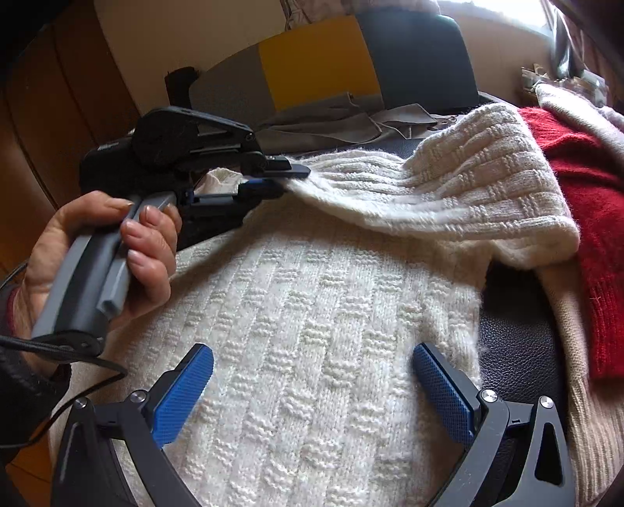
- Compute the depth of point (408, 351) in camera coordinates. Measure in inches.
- about 4.3 in
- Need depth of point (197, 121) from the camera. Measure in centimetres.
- about 11.8 cm
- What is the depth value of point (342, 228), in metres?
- about 0.180 m
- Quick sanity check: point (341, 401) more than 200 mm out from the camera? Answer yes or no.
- no
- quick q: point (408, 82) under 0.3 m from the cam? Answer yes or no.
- no
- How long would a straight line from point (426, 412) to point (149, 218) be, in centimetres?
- about 17.6 cm
